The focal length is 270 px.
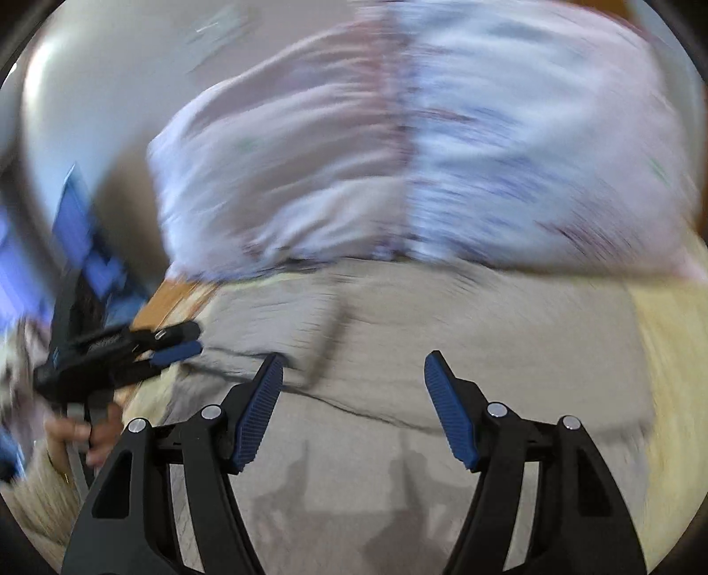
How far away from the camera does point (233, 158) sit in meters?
0.320

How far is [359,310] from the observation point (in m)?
0.306

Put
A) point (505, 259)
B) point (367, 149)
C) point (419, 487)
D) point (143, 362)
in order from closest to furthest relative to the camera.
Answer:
1. point (419, 487)
2. point (143, 362)
3. point (505, 259)
4. point (367, 149)

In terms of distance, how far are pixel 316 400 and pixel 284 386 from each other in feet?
0.136

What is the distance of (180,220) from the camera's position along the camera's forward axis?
40.4cm

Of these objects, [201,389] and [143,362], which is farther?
[201,389]

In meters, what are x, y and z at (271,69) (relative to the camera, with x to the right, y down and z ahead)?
(-0.109, -0.288, 0.260)

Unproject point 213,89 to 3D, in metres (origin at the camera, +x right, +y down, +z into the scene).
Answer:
(-0.212, -0.302, 0.290)

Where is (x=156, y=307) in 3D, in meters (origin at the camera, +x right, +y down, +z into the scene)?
(-0.457, 0.043, 0.510)

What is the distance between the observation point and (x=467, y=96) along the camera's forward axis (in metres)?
0.219

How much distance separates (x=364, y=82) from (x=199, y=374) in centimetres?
41.7

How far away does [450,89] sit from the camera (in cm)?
22.7

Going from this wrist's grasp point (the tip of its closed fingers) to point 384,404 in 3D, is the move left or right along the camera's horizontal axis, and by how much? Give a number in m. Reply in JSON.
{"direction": "right", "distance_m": 0.024}

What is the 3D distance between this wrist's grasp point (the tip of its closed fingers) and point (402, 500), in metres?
0.114

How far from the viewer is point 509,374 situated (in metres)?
0.189

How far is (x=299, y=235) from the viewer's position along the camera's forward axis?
359 millimetres

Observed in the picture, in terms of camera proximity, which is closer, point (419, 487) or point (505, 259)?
point (419, 487)

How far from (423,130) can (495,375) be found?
26.7cm

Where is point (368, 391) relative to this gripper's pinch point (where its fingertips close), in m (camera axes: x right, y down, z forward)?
(0.011, 0.053, 0.095)

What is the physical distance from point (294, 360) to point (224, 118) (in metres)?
0.344

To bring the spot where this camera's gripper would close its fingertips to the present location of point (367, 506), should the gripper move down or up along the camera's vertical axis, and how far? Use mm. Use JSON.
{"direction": "down", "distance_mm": 115}

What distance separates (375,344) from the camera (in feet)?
0.861

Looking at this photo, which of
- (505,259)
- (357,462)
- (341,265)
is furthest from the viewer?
(341,265)

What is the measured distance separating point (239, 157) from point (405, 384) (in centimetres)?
34.4

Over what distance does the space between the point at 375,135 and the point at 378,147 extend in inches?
0.62

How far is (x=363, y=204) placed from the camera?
0.325m
